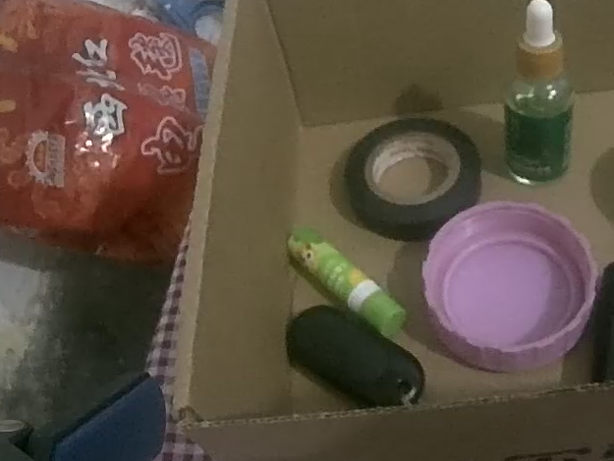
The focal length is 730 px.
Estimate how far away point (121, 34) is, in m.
0.806
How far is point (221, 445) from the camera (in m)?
0.182
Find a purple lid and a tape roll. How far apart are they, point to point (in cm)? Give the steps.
Purple lid: at (511, 285), depth ≈ 29.6 cm
Tape roll: at (413, 176), depth ≈ 33.7 cm
Gap in the image plane ≈ 6.1 cm
Depth gap = 33.7 - 29.6 = 4.1 cm
Straight-line distance = √(gap in the image plane² + depth gap²) = √(6.1² + 4.1²) = 7.3 cm
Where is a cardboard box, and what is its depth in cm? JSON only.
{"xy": [240, 192], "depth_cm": 25.1}
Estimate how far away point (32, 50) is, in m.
0.699
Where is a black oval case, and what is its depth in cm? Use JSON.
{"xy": [354, 354], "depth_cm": 27.4}
